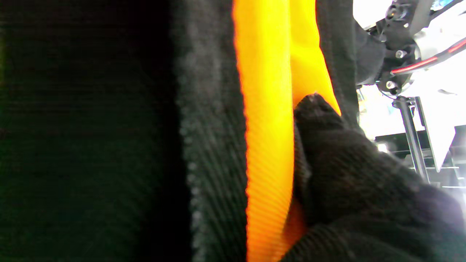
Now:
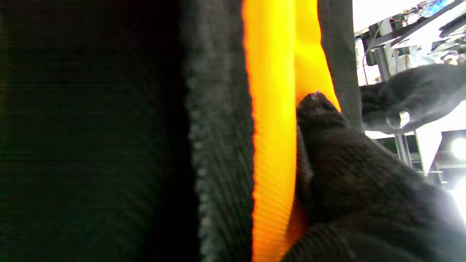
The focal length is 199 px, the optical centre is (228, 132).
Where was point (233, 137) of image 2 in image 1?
moved
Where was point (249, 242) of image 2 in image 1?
moved
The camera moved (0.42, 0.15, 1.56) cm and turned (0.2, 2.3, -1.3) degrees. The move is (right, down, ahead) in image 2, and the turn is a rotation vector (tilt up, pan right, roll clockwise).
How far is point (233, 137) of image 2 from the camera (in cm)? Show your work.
Same point in image 1: it moved, so can't triangulate
Depth by eye ≈ 7.3 cm
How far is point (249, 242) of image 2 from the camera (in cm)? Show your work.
Same point in image 1: it moved, so can't triangulate
Depth by eye ≈ 7.4 cm
